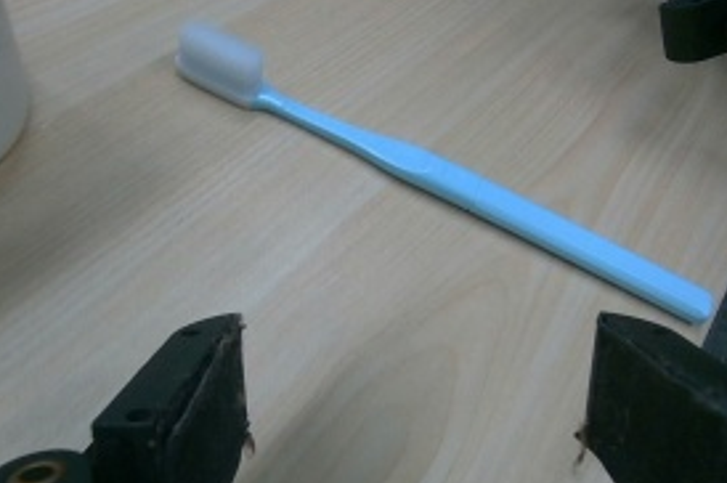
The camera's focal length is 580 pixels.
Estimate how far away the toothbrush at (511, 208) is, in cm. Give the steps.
Real size ≈ 18.7 cm
Edge pixels: (178, 42), (710, 308)
Size in the image = sqrt((710 - 178)^2 + (308 - 42)^2) = 595 px
Depth = focal length * real size / size in the image = 580 * 18.7 / 595 = 18.2 cm
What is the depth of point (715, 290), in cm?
19.9
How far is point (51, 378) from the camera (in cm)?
13.1
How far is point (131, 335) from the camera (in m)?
0.140
